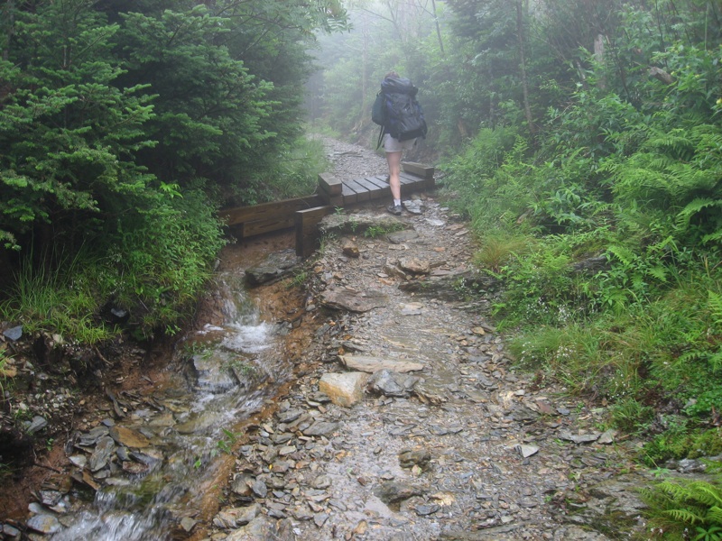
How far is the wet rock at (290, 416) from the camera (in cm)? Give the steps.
Endpoints: (278, 419), (303, 411)
True size: about 25.6 cm
Apparent size = sqrt((303 - 278)^2 + (419 - 411)^2) = 26 px
Focal length: about 490 px
Depth = focal length * true size / apparent size = 490 * 25.6 / 26 = 482.5 cm
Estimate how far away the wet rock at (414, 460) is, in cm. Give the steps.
Endpoints: (398, 456), (430, 460)
True size: about 27.1 cm
Apparent size = sqrt((430 - 398)^2 + (460 - 456)^2) = 32 px
Depth = focal length * true size / apparent size = 490 * 27.1 / 32 = 415.0 cm
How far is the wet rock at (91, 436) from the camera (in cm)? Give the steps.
Endpoints: (77, 445), (108, 428)
True size: about 33.5 cm
Apparent size = sqrt((108 - 77)^2 + (445 - 428)^2) = 35 px
Depth = focal length * true size / apparent size = 490 * 33.5 / 35 = 469.0 cm
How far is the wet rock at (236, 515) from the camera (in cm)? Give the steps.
Endpoints: (213, 519), (259, 512)
True size: about 34.8 cm
Apparent size = sqrt((259 - 213)^2 + (519 - 512)^2) = 47 px
Depth = focal length * true size / apparent size = 490 * 34.8 / 47 = 362.8 cm
